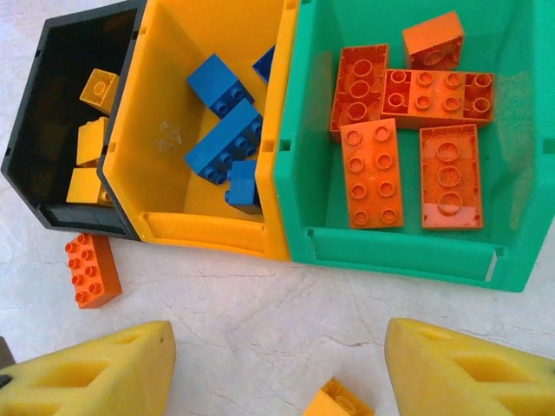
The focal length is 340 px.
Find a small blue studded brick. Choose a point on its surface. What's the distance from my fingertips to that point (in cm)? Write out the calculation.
Where the fingertips would meet: pixel (278, 337), depth ≈ 9.3 cm
Small blue studded brick: pixel (217, 86), depth ≈ 26.1 cm
Ahead = object depth - fingertip depth = 26.1 - 9.3 = 16.8 cm
Right of the fingertips ≈ -4.5 cm
Down from the fingertips ≈ -12.9 cm
Distance = √(ahead² + right² + down²) = √(16.8² + (-4.5)² + (-12.9)²) = 21.7 cm
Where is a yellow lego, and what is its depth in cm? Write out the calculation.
Pixel: (99, 93)
Edge pixels: (94, 107), (110, 73)
Span in pixels = √((110 - 94)² + (107 - 73)²) = 38 px
Physical span ≈ 3.5 cm
Distance = focal length · physical span / span in pixels = 340 · 3.5 / 38 = 31.3 cm
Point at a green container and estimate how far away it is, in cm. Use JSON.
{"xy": [509, 43], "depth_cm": 18.5}
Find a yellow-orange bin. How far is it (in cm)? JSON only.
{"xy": [145, 194], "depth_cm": 24.4}
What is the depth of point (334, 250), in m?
0.193
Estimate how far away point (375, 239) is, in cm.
18.1
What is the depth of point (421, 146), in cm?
21.1
